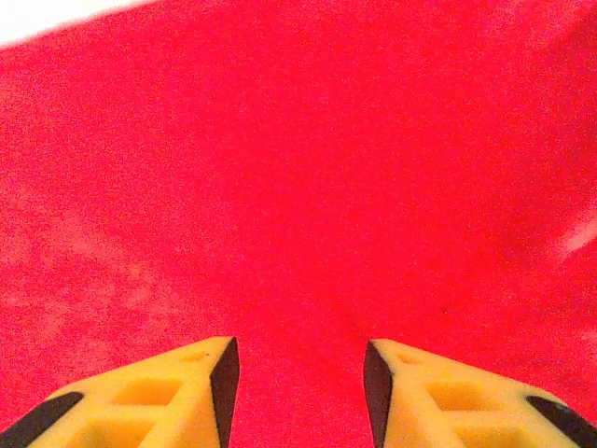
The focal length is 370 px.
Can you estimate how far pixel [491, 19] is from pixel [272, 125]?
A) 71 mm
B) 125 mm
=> A
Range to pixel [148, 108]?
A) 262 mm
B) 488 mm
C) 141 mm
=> C
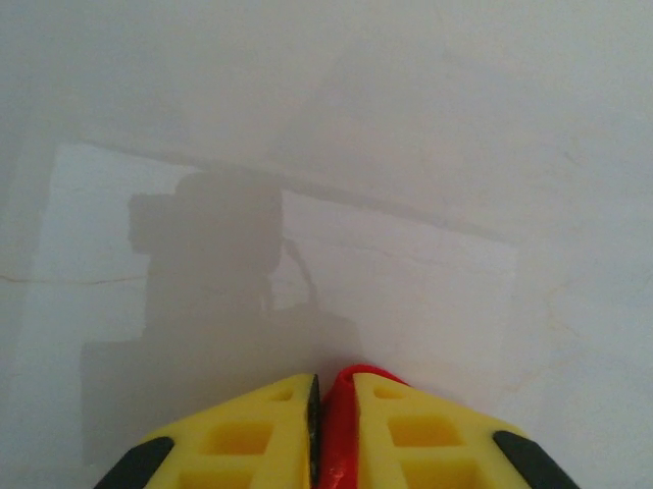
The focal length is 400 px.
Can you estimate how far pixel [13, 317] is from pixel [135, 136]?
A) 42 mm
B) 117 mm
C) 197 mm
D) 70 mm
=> A
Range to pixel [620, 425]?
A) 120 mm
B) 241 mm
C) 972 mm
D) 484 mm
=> A
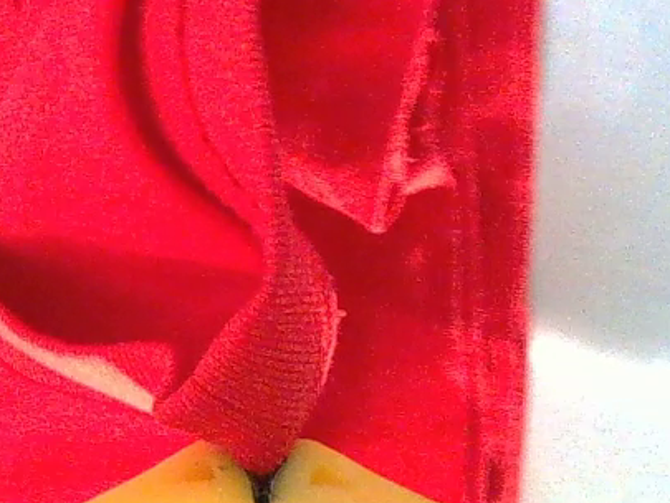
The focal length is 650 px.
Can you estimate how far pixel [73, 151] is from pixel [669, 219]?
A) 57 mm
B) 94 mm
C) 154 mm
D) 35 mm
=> B
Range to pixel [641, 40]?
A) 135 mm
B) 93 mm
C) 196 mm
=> B
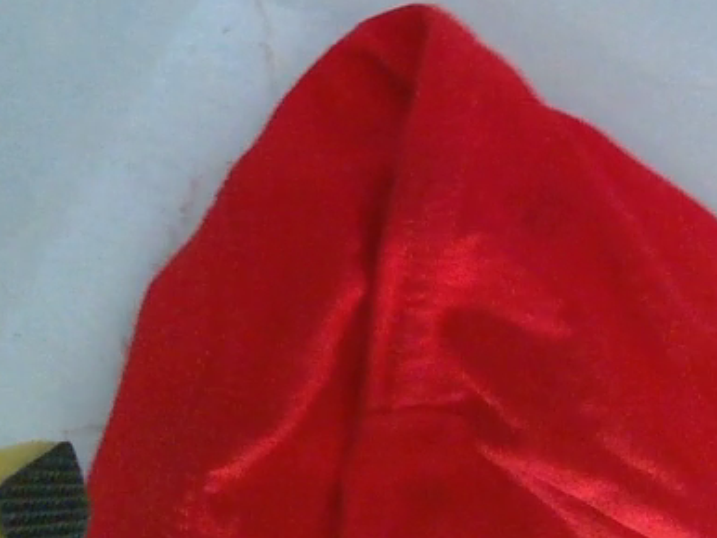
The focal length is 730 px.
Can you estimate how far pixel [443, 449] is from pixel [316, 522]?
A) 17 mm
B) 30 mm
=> B
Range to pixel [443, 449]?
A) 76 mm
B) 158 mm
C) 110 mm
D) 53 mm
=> B
